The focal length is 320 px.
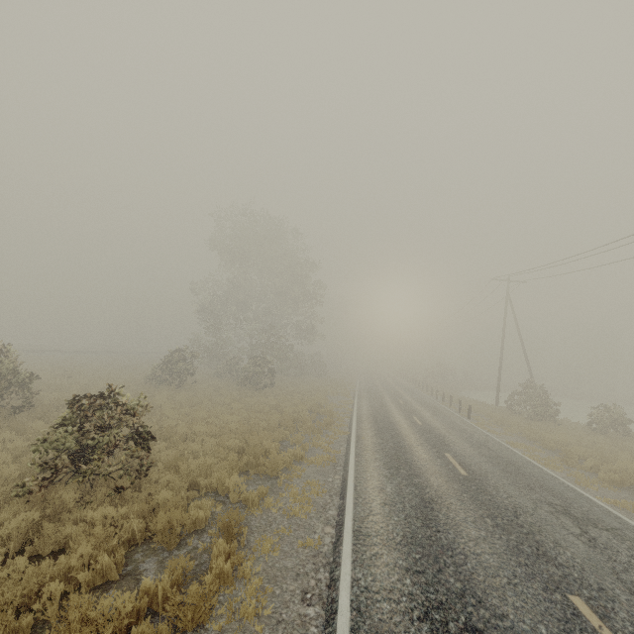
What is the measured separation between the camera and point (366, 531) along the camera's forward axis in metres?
6.61

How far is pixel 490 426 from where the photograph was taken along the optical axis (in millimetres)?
20328

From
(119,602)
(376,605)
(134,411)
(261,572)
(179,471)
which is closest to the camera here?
(119,602)

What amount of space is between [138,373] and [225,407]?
15.2 meters

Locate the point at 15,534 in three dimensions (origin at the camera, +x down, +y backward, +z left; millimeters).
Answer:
(3791, -5527, 5260)

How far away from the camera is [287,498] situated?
26.6 feet

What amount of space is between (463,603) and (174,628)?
413 cm

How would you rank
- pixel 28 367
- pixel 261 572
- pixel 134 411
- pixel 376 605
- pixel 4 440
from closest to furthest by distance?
pixel 376 605 → pixel 261 572 → pixel 134 411 → pixel 4 440 → pixel 28 367

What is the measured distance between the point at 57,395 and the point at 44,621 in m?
14.5

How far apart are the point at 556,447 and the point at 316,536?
50.8 feet

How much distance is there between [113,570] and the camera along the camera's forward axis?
5.03 metres

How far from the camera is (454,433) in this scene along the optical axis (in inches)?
634

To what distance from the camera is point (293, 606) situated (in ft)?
15.6

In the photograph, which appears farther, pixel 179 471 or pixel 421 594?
pixel 179 471

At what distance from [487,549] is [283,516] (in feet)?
13.9

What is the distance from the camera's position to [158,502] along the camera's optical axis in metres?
7.10

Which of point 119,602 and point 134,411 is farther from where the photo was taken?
point 134,411

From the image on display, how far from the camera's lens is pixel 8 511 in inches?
234

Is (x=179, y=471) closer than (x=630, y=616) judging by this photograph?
No

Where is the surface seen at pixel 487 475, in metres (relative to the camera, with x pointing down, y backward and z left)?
(5.19, -10.41, -5.61)
